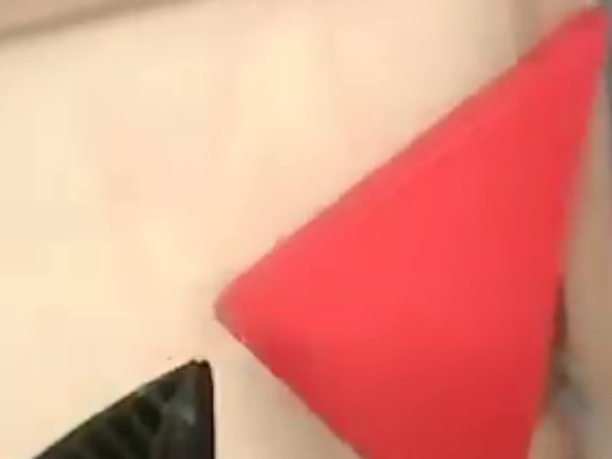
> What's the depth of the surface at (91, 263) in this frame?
15.4 centimeters.
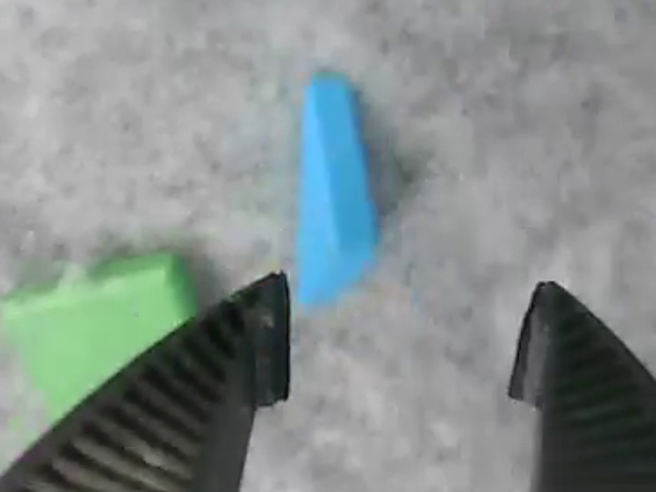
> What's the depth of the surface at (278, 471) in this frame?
19.6 centimeters.
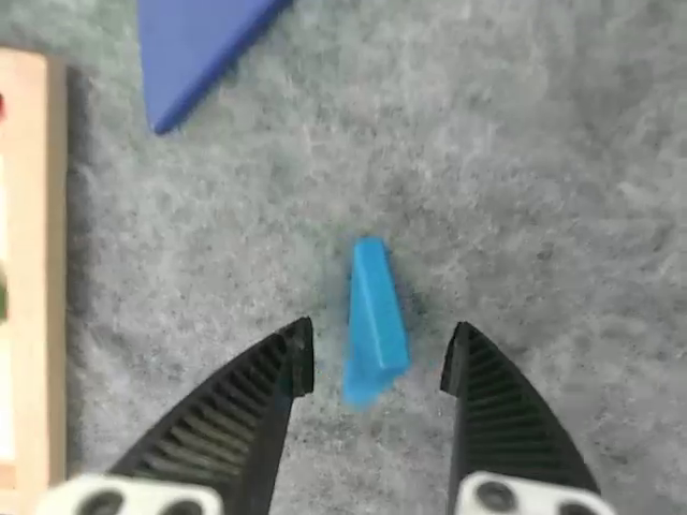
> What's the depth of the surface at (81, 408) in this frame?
14.1 centimeters.
